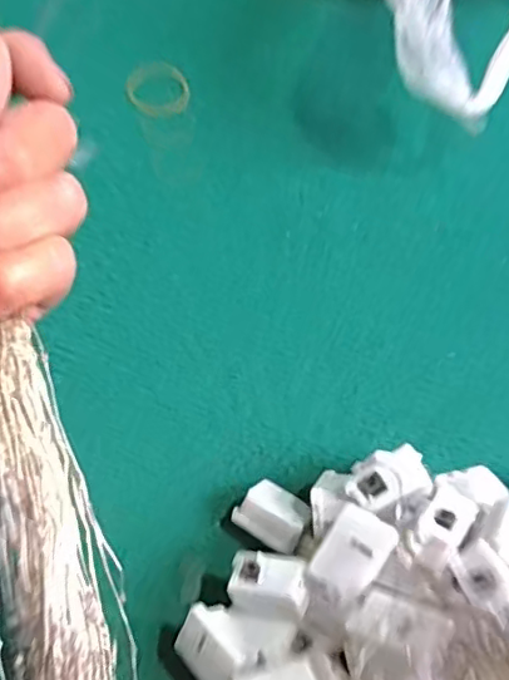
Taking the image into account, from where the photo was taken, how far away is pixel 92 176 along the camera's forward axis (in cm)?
36.0

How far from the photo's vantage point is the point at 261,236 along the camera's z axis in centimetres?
35.2

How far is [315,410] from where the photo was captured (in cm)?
30.8

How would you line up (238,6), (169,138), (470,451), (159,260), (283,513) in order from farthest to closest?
(238,6) → (169,138) → (159,260) → (470,451) → (283,513)

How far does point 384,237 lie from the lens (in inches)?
13.94

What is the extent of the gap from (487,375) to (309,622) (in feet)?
0.459

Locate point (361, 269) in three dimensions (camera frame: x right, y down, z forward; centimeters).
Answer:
(4.7, -2.9, 34.6)

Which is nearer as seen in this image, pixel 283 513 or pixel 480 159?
pixel 283 513

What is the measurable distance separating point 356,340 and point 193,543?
0.380 feet

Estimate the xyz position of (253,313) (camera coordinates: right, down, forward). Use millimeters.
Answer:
(-1, -10, 332)

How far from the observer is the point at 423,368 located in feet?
1.053

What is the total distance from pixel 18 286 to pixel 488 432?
19.6 cm

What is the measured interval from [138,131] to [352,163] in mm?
106

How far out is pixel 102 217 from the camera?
34.8 centimetres

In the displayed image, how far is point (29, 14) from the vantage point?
41.3cm

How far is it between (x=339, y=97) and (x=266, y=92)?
0.036m

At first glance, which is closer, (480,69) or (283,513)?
(283,513)

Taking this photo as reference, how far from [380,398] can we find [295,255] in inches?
3.14

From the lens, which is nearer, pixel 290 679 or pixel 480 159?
pixel 290 679

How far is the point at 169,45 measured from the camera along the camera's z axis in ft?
1.357

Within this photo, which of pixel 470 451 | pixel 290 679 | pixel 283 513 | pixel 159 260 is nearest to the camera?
pixel 290 679

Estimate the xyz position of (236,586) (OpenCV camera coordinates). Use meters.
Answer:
(-0.006, 0.083, 0.232)

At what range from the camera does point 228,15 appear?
42.6cm
